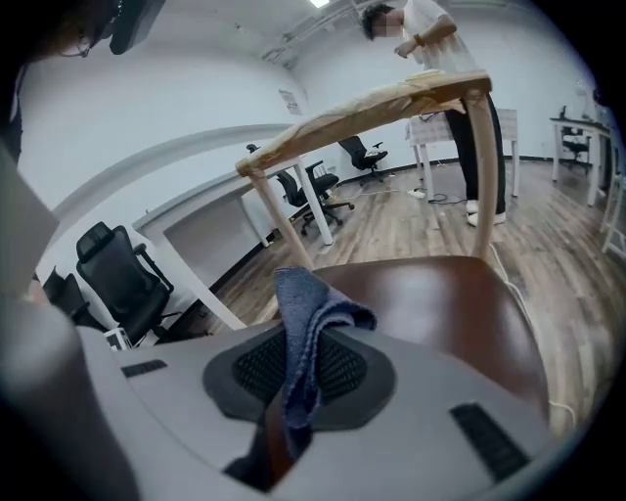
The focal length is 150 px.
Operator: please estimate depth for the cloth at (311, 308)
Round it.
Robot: 9 centimetres
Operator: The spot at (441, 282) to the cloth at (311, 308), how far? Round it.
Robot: 21 centimetres
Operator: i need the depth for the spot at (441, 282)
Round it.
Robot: 17 centimetres
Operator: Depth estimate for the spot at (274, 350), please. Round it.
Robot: 8 centimetres
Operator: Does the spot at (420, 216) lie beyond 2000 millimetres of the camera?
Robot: No
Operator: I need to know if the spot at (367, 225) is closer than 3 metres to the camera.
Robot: Yes
